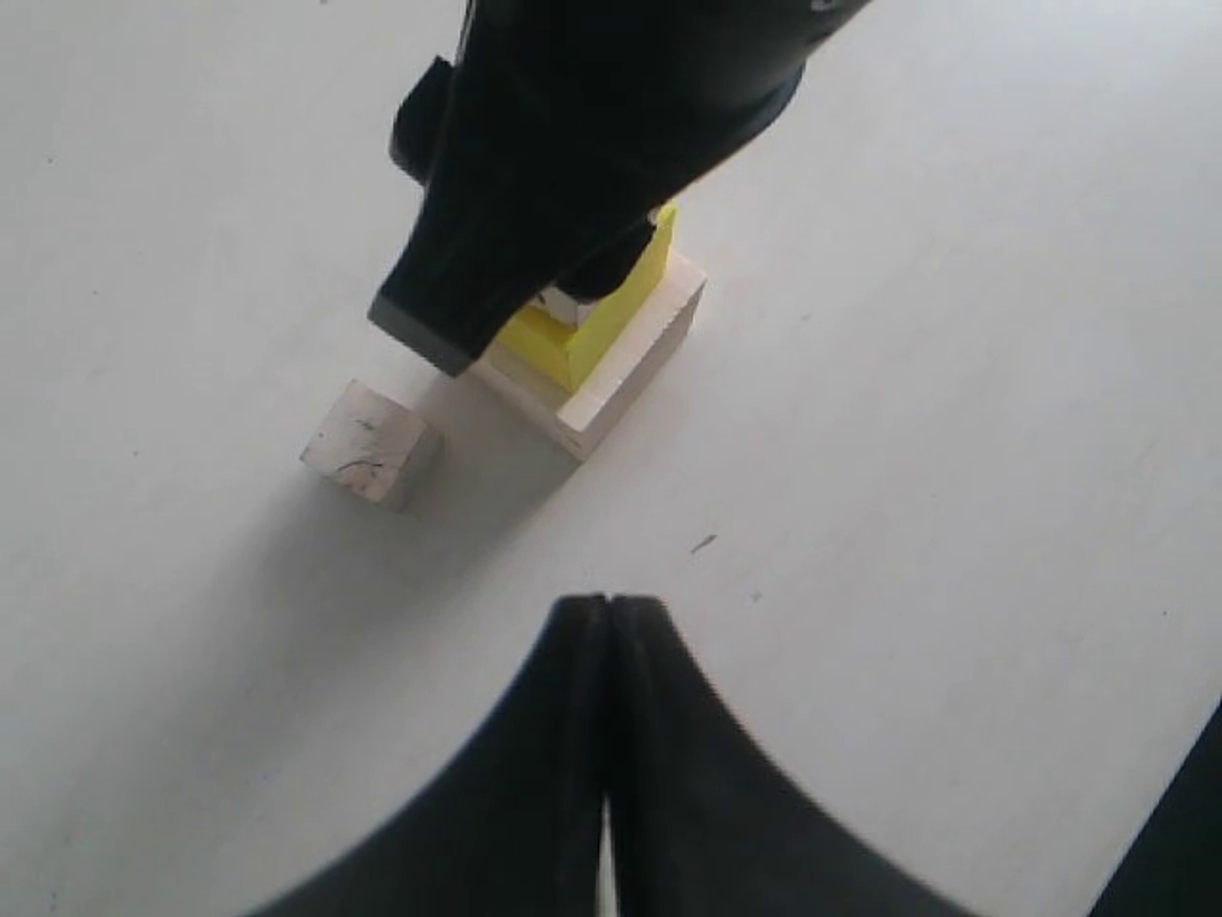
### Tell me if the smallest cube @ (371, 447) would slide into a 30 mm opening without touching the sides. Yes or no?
No.

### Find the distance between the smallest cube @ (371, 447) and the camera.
385 mm.

